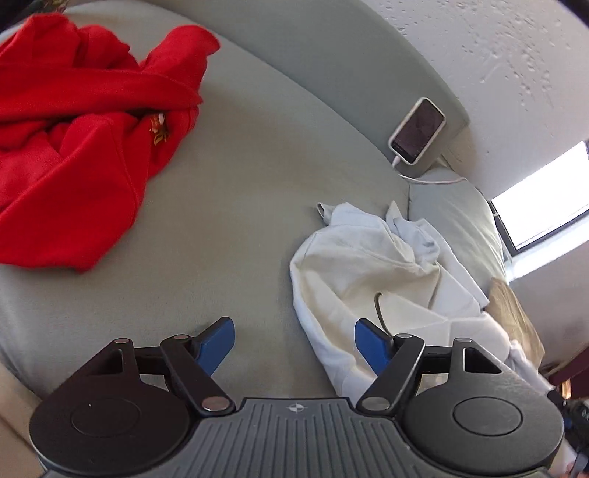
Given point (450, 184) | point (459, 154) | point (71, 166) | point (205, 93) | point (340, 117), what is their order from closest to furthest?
point (71, 166) → point (205, 93) → point (340, 117) → point (450, 184) → point (459, 154)

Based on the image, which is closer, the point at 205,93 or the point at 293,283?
the point at 293,283

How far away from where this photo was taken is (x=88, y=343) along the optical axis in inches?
3.97

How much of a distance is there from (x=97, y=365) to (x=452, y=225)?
56.9 centimetres

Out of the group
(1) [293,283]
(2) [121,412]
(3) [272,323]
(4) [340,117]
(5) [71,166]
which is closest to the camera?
(2) [121,412]

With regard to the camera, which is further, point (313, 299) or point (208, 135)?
point (208, 135)

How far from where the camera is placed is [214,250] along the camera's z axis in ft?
0.559

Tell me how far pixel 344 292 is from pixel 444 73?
0.701 m

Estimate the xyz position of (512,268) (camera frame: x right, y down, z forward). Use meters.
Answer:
(1.055, 0.052, 1.038)

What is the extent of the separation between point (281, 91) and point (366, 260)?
1.129ft

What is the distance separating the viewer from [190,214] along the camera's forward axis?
175 mm

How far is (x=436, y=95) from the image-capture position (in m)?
0.491

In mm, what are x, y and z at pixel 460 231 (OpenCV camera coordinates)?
(325, -53, 477)

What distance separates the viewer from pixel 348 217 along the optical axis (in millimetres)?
252

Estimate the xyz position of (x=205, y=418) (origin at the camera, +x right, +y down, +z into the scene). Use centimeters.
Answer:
(-2.2, 3.8, 5.5)

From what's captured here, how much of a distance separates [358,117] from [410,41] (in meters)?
0.296

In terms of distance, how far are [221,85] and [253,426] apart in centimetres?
38.1

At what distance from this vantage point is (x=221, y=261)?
170 millimetres

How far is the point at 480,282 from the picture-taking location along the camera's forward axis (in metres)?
0.406

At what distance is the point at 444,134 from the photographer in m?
0.539

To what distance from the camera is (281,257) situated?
0.210 meters

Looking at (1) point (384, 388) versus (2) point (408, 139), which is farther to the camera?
(2) point (408, 139)

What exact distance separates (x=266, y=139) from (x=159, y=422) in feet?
1.008
